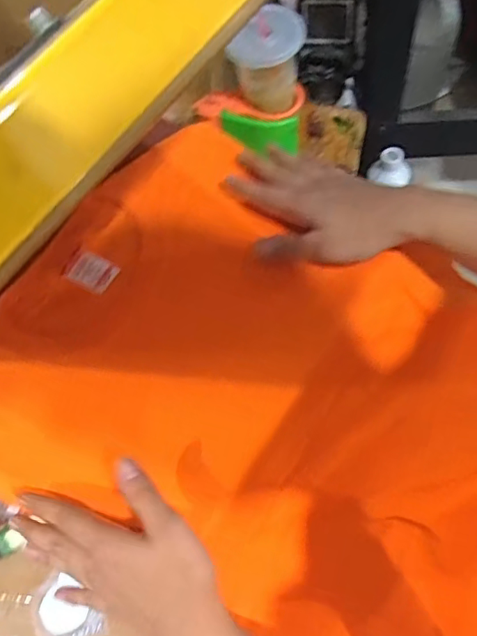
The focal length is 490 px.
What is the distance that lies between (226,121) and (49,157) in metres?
0.52

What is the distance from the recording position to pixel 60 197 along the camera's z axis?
205 millimetres

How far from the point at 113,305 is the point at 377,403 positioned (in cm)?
26.9

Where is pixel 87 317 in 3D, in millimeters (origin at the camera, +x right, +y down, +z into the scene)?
(-132, 7, 473)

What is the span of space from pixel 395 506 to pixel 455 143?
3.232 ft

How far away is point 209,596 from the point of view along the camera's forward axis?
30.5 centimetres

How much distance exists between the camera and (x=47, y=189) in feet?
0.66

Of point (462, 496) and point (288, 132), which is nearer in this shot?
point (462, 496)

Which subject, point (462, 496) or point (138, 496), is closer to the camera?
point (138, 496)

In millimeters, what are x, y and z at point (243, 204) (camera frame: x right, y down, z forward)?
(10, -102, 514)

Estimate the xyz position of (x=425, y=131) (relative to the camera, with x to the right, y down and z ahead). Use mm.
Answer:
(421, -391, 1146)

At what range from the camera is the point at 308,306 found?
0.45 meters

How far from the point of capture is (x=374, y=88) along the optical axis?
5.505 ft

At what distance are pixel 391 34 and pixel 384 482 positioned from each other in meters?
1.37

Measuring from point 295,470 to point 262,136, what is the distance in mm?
450

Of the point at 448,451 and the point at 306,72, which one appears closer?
the point at 448,451

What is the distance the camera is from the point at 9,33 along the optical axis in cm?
78.9

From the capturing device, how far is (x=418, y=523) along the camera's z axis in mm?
425

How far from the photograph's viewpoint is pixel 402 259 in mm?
468

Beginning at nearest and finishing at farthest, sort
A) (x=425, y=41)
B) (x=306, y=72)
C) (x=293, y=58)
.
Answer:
(x=293, y=58)
(x=306, y=72)
(x=425, y=41)

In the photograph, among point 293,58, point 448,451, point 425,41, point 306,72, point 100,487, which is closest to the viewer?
point 100,487

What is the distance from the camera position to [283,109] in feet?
2.31

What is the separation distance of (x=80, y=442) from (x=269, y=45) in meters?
0.49
